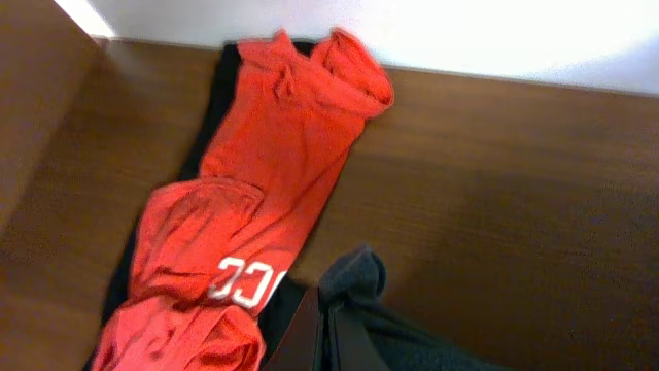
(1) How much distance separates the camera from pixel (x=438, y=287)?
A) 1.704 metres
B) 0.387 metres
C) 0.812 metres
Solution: B
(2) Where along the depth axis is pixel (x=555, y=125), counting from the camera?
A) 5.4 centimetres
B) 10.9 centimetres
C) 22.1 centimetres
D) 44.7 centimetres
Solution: D
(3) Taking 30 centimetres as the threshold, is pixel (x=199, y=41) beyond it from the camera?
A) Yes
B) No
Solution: A
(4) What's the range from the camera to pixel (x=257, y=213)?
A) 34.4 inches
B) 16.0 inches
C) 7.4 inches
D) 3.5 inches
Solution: B
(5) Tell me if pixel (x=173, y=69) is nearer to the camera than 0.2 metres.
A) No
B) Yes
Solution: A
